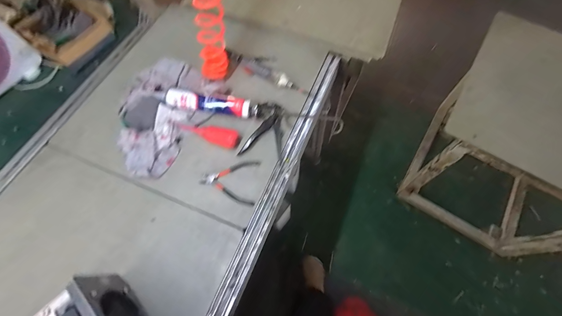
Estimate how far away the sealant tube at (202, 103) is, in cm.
76.5
